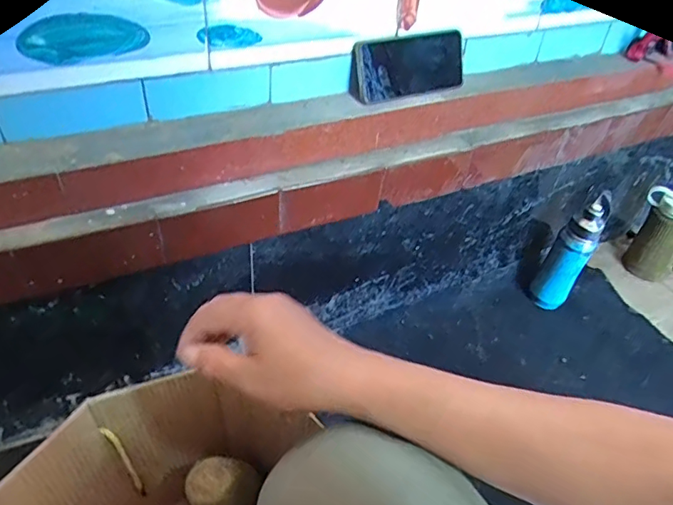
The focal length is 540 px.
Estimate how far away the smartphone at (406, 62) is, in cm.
69.4
